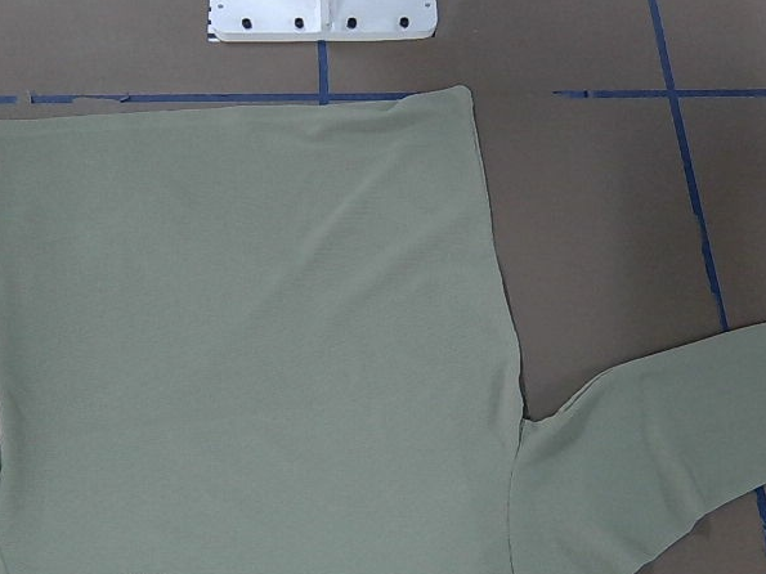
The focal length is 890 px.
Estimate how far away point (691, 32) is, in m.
1.066
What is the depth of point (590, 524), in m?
0.796
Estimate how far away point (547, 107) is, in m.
1.010
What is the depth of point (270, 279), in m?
0.895
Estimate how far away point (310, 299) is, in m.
0.891
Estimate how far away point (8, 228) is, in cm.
90.7
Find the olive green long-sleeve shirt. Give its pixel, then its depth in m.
(267, 466), 0.816 m
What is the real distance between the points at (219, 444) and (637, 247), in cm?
47.4
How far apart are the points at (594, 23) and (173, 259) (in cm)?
57.3
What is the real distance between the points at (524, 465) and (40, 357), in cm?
47.0
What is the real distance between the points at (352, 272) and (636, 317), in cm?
29.2
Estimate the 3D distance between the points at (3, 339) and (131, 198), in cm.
19.5
